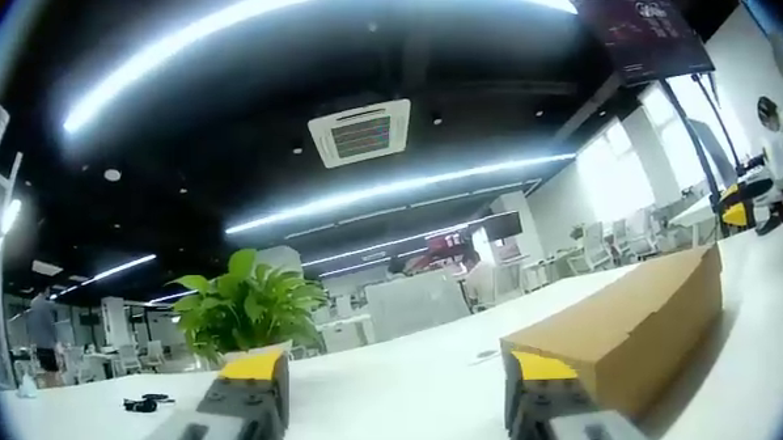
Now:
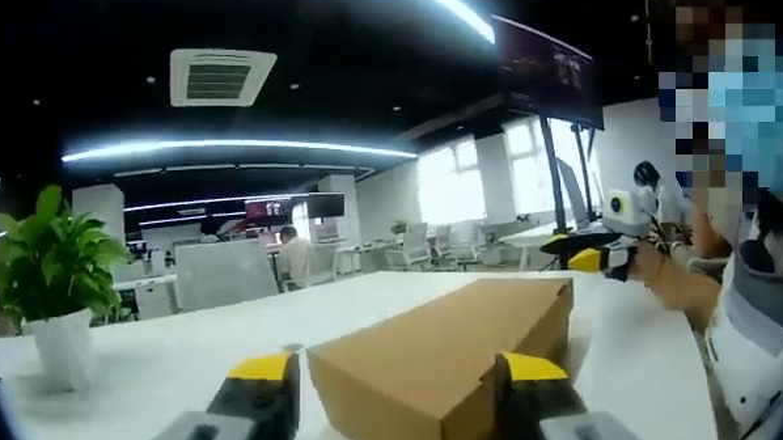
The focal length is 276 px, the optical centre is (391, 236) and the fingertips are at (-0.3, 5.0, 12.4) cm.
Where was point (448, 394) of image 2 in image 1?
[602, 347]
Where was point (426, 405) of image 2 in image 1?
[584, 356]
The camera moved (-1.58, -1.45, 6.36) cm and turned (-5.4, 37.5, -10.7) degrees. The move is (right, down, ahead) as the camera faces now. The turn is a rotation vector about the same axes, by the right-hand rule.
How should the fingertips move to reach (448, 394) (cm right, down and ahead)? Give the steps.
Match in image 1: (602, 347)
Lens distortion: too large to triangulate
Estimated depth: about 13.7 cm
Right of the camera: about 3.3 cm
Down from the camera: about 9.0 cm
From the fingertips = (right, down, depth) - fingertips = (3.3, 9.0, 13.7) - (-0.3, 5.0, 12.4) = (3.6, 4.0, 1.3) cm
Is that point where the fingertips would close? no
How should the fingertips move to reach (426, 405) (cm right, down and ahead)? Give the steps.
Match in image 1: (584, 356)
Lens distortion: too large to triangulate
Estimated depth: about 13.1 cm
Right of the camera: about 1.9 cm
Down from the camera: about 9.3 cm
From the fingertips = (right, down, depth) - fingertips = (1.9, 9.3, 13.1) - (-0.3, 5.0, 12.4) = (2.2, 4.3, 0.7) cm
Is that point where the fingertips would close? no
